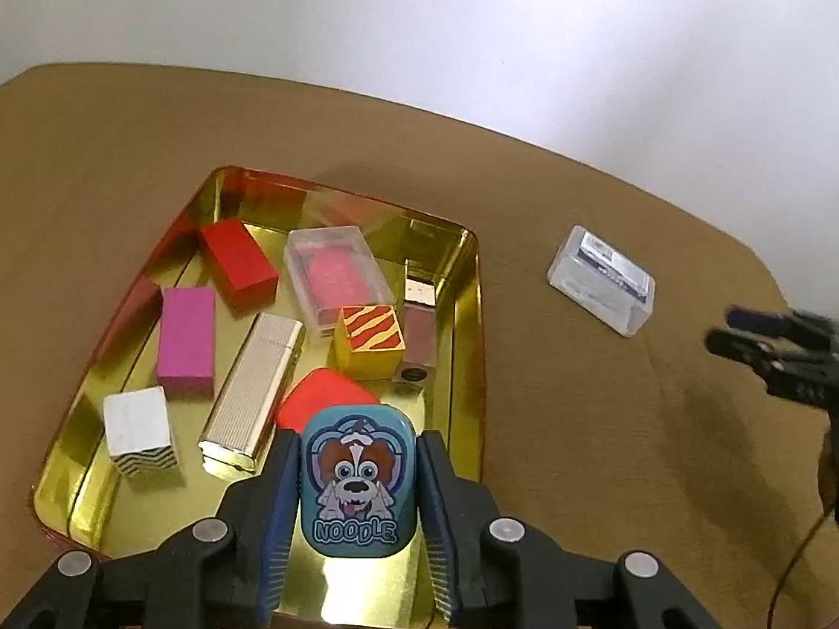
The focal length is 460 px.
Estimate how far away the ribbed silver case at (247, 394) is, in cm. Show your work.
Real size ≈ 2.8 cm
Edge pixels: (223, 385), (277, 406)
Size in the image = √((277 - 223)² + (406 - 385)²) = 58 px
Distance from the camera = focal length · real size / size in the image = 460 · 2.8 / 58 = 22.2 cm
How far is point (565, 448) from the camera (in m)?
0.26
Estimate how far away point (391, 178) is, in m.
0.40
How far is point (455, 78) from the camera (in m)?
0.47
